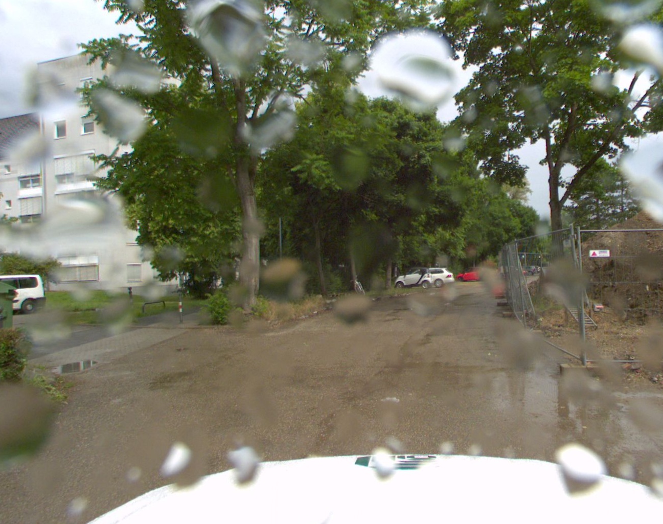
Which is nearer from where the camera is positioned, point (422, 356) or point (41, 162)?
point (422, 356)

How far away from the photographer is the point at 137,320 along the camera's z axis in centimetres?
1618

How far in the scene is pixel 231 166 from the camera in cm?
1475

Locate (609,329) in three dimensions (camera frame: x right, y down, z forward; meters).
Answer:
(5.78, 1.39, 9.64)

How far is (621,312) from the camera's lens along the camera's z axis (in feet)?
38.0

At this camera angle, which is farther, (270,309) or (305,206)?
(305,206)

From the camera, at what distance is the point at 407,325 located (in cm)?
1269

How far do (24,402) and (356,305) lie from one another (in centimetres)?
1440

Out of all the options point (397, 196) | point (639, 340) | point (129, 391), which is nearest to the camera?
point (129, 391)

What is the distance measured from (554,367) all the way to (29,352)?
6.69 metres

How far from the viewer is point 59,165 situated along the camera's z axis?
4483 centimetres

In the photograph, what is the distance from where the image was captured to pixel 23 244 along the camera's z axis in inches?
1860

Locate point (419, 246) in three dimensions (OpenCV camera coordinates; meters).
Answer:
(8.05, -1.32, 43.37)

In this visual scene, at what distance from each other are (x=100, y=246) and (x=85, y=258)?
6.74 feet

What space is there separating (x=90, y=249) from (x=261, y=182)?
1330 inches

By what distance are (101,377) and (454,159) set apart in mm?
10528

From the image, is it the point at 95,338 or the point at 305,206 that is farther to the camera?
the point at 305,206

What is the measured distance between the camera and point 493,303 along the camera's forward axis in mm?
17254

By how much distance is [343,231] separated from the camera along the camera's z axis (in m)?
27.0

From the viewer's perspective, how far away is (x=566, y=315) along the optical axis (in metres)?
11.9

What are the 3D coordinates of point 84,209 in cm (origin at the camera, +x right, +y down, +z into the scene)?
(-2005, -428, 4387)

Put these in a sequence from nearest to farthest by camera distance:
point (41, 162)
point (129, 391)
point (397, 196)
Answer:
point (129, 391), point (397, 196), point (41, 162)

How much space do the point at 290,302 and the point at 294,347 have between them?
605cm
